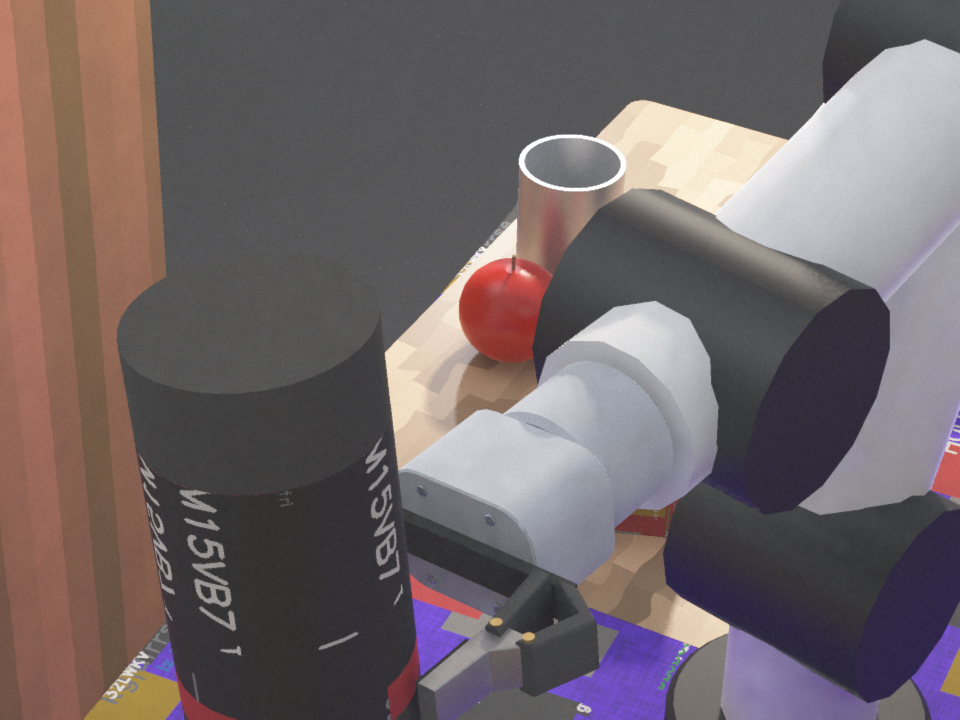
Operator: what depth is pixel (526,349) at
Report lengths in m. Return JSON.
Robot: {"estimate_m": 1.58}
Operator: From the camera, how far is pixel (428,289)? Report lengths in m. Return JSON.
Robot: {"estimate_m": 3.00}
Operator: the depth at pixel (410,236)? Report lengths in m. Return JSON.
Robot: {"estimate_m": 3.09}
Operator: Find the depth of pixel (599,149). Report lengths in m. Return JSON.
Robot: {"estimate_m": 1.65}
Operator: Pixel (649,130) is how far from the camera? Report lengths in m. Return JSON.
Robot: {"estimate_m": 1.85}
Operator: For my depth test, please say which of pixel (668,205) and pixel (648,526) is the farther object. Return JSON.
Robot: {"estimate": "pixel (648,526)"}
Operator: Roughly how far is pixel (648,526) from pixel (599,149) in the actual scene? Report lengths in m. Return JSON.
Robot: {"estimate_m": 0.29}
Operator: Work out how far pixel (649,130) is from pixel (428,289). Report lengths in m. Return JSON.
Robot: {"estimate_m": 1.17}
